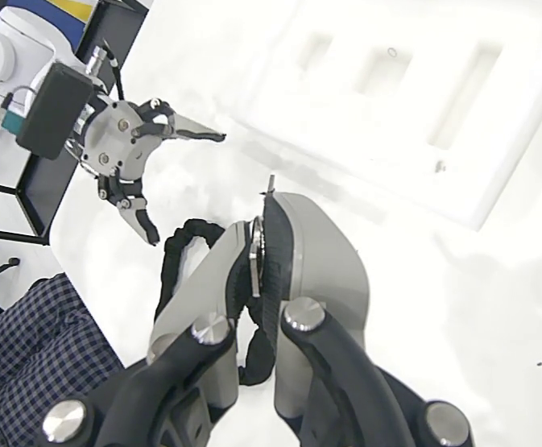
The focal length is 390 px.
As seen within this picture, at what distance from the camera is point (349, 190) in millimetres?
412

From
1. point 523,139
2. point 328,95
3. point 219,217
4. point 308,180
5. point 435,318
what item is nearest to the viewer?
point 523,139

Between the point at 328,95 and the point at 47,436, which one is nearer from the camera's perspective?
the point at 47,436

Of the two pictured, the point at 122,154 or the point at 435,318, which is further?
the point at 122,154

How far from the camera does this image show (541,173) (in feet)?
1.022

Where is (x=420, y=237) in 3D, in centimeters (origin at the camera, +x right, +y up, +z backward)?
(13.8, -1.4, -36.1)

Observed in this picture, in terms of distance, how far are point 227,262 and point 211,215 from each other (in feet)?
1.385

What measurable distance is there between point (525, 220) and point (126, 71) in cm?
70.1

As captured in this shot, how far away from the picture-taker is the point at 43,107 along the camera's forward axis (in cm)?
27.6

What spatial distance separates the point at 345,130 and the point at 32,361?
0.880 meters

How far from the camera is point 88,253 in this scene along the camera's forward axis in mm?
684

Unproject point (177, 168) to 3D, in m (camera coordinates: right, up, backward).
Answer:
(-0.147, 0.082, -0.585)

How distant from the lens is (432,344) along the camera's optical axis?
0.338 m

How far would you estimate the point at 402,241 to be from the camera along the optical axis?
370 millimetres

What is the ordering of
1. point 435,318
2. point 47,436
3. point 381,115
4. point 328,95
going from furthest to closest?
1. point 328,95
2. point 381,115
3. point 435,318
4. point 47,436

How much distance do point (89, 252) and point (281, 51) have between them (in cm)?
47.8

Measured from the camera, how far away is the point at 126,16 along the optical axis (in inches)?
45.97

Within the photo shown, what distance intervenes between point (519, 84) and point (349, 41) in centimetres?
17.7

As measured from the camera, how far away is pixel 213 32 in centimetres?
58.8

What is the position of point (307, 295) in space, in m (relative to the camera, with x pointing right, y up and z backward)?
(0.008, -0.018, -0.095)

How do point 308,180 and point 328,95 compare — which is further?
point 308,180

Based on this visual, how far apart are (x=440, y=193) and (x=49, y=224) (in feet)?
4.135

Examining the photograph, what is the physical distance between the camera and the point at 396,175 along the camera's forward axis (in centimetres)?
34.7
